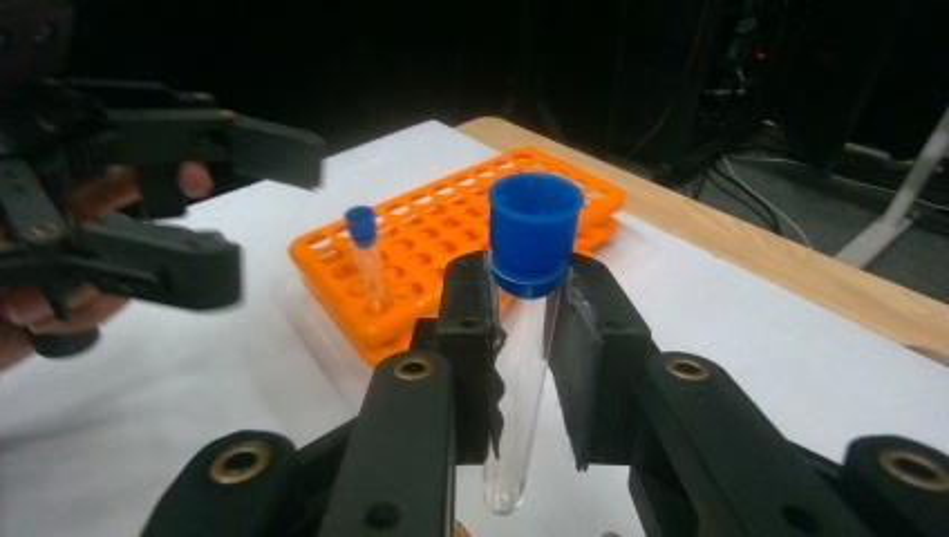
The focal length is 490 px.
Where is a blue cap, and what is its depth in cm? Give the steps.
Position in the image: (536, 200)
Edge pixels: (536, 173), (536, 296)
Size in pixels = 296 − 173 = 123 px
Real size ≈ 1.9 cm
Depth = focal length × real size / size in pixels = 490 × 1.9 / 123 = 7.6 cm
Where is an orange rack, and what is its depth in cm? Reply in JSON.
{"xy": [433, 220], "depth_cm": 37.2}
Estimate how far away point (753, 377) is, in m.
0.305
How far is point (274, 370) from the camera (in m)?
0.326
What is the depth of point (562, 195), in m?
0.072
